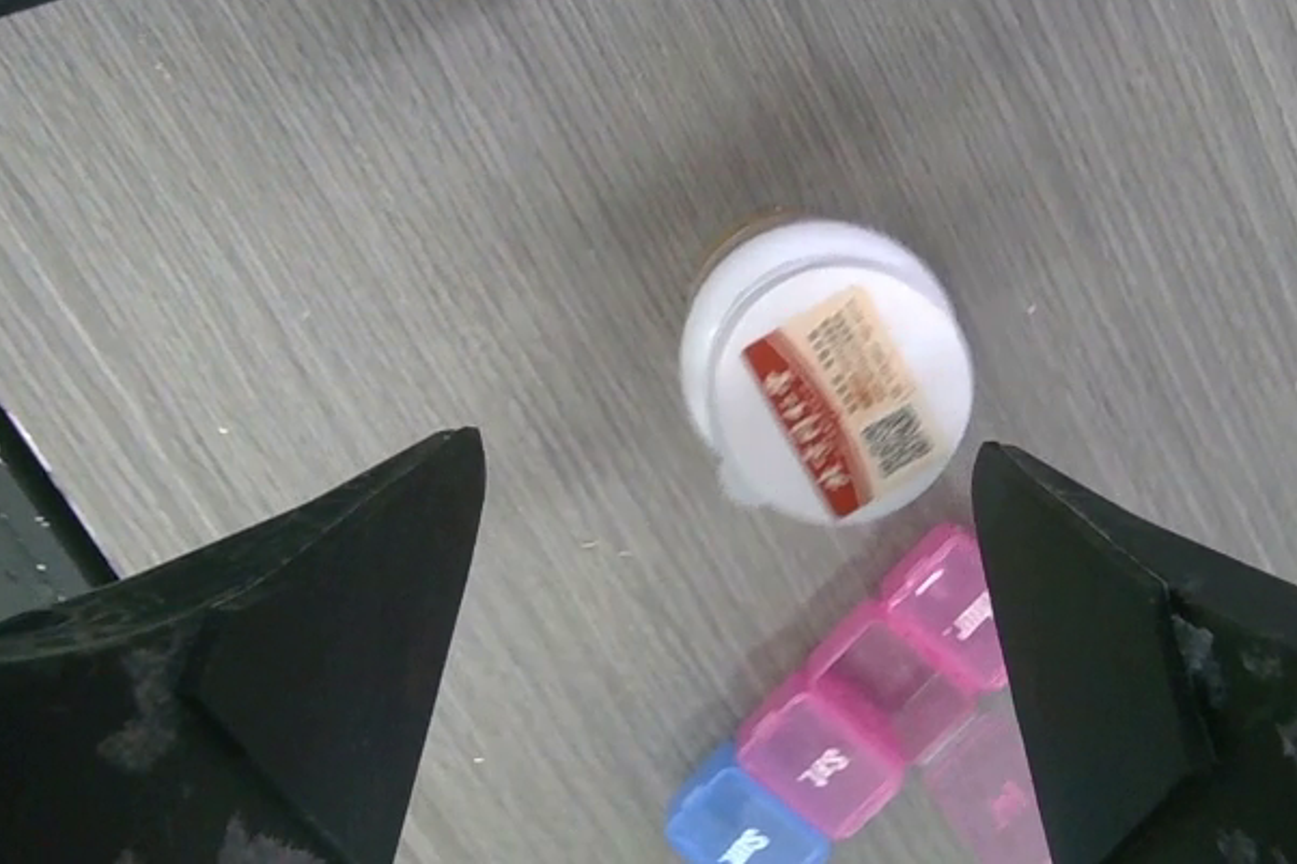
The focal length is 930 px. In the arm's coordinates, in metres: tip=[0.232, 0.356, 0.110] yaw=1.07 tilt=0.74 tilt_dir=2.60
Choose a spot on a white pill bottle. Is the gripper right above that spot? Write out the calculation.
White pill bottle: pixel (824, 345)
Where the gripper would land: (718, 455)
Gap right in the image ≈ 0.015 m
Gap up in the image ≈ 0.020 m
Image right, in the arm's axes = (cos(yaw), sin(yaw)) = (cos(1.07), sin(1.07)) = (0.480, 0.877)
Image up, in the arm's axes = (-sin(yaw), cos(yaw)) = (-0.877, 0.480)
Move = gap right · image right + gap up · image up = 0.015 · (0.480, 0.877) + 0.020 · (-0.877, 0.480) = (-0.010, 0.023) m
New position = tip + move = (0.232, 0.356) + (-0.010, 0.023) = (0.222, 0.379) m
Length of the move = √((-0.010)² + 0.023²) = 0.025 m
Lined up (within 0.02 m)? 0.025 ≥ 0.02, so no
